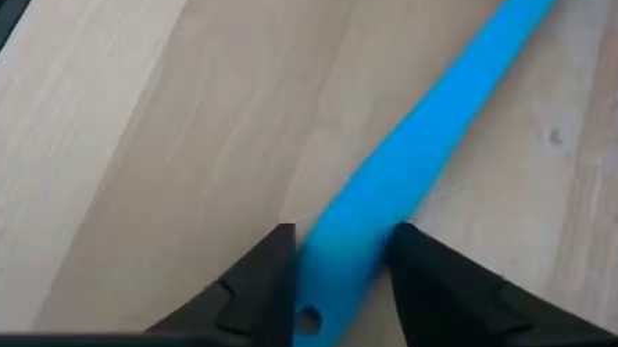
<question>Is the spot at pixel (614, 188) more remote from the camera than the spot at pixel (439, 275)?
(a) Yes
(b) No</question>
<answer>(a) Yes</answer>
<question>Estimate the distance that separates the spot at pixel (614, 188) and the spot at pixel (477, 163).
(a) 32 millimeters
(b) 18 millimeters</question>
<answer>(a) 32 millimeters</answer>
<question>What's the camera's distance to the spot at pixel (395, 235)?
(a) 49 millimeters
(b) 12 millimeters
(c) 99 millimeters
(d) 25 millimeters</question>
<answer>(c) 99 millimeters</answer>
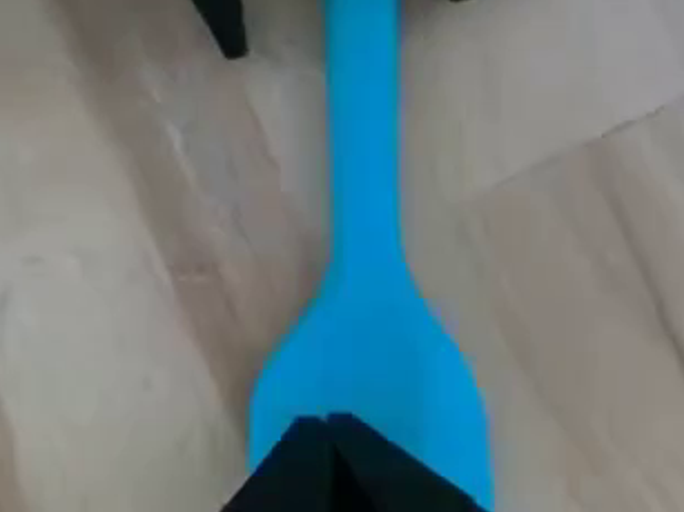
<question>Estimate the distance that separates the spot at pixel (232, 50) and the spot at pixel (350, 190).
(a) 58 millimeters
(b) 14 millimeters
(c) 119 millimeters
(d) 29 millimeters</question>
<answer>(d) 29 millimeters</answer>
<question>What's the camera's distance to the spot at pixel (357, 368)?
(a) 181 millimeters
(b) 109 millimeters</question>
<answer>(b) 109 millimeters</answer>
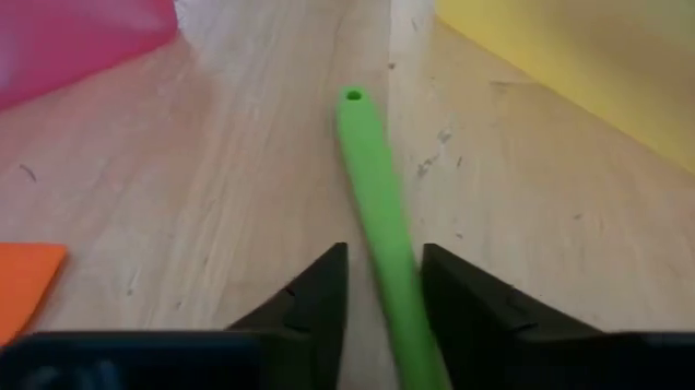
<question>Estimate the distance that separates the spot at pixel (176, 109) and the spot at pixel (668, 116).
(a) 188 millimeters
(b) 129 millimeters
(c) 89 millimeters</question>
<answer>(a) 188 millimeters</answer>
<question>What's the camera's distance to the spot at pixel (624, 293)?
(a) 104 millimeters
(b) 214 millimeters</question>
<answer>(a) 104 millimeters</answer>
